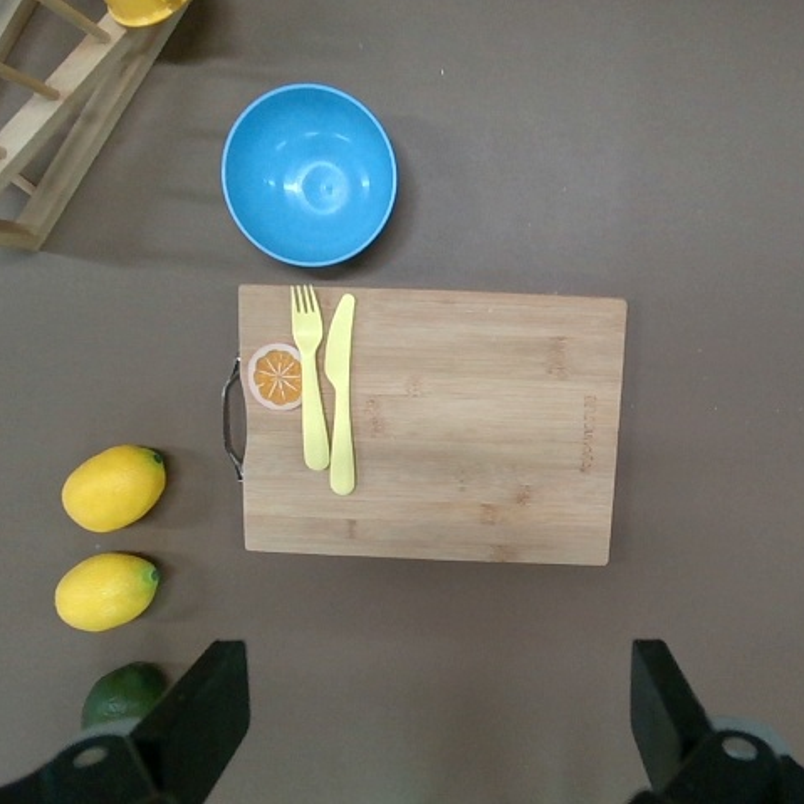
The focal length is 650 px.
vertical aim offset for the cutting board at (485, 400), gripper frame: 0.034 metres up.
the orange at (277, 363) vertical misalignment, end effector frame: 0.066 metres up.
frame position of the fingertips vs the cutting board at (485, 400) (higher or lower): Lower.
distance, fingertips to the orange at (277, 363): 0.435 metres.
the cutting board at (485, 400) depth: 0.562 metres.
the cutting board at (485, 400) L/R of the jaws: Right.
